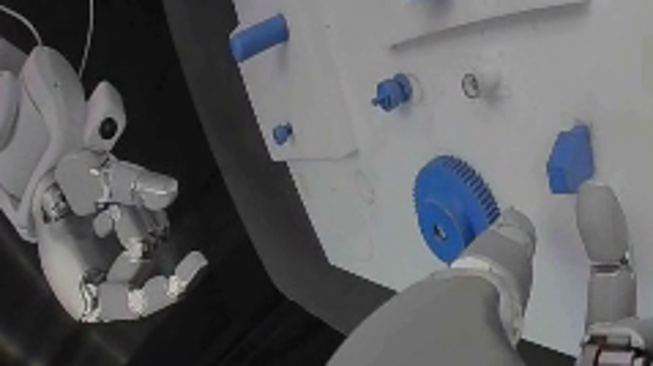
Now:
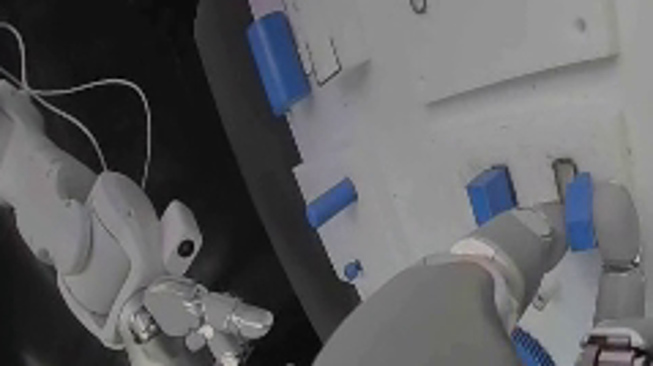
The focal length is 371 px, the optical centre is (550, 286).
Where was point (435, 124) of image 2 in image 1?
out of view
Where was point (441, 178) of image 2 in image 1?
out of view
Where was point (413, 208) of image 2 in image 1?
[345, 32]
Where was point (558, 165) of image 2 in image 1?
out of view
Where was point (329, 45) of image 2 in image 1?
out of view
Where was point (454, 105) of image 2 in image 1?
out of view
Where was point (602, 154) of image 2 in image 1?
out of view
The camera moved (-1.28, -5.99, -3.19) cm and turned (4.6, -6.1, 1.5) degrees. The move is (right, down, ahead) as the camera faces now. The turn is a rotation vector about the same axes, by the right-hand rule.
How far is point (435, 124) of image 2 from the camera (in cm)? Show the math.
Same point in image 1: out of view, so can't triangulate
Estimated depth ≈ 18.3 cm
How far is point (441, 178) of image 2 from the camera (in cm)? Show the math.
Same point in image 1: out of view, so can't triangulate
Estimated depth ≈ 18.8 cm
